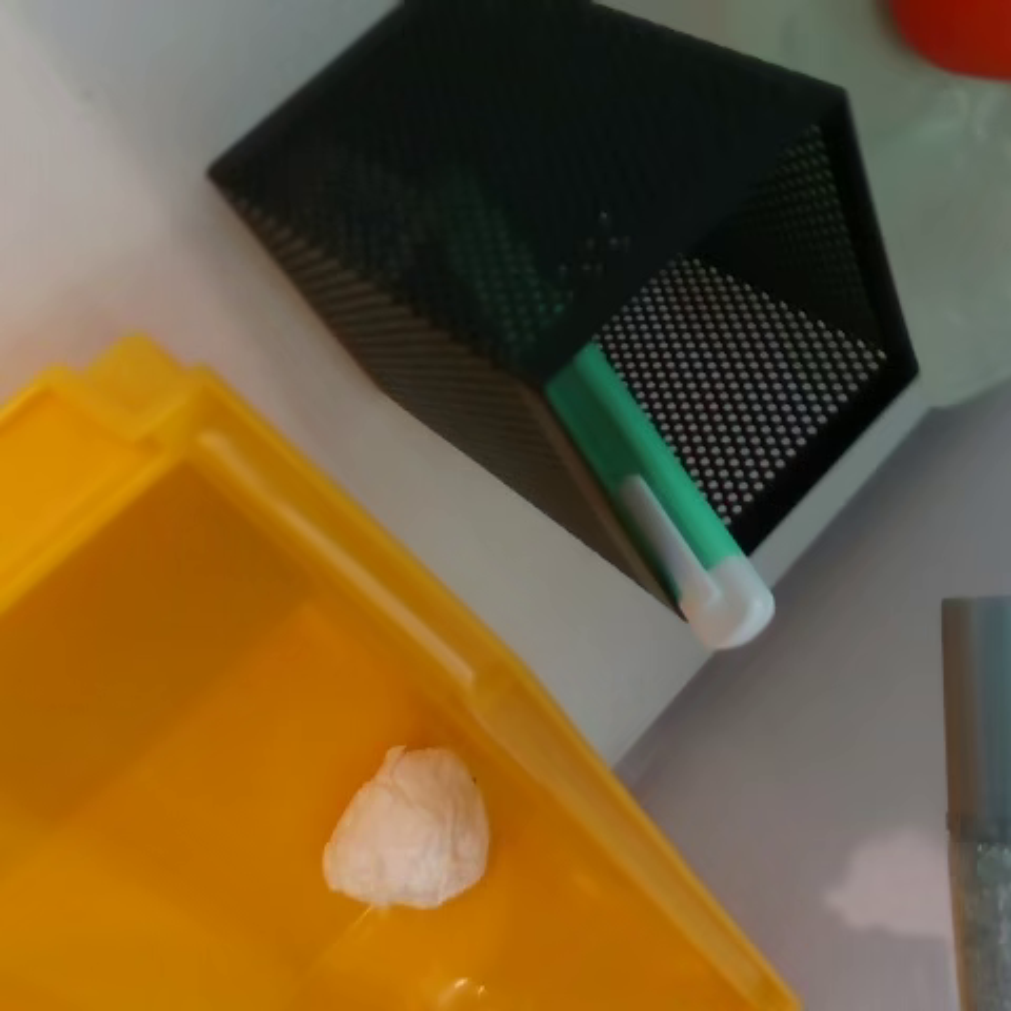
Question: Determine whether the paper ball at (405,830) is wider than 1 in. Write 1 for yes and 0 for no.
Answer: 1

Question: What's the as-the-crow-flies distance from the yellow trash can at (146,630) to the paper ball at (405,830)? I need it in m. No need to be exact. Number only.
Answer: 0.09

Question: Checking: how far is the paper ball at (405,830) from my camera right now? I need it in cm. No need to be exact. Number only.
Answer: 33

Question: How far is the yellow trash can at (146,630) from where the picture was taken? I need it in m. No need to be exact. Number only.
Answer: 0.29

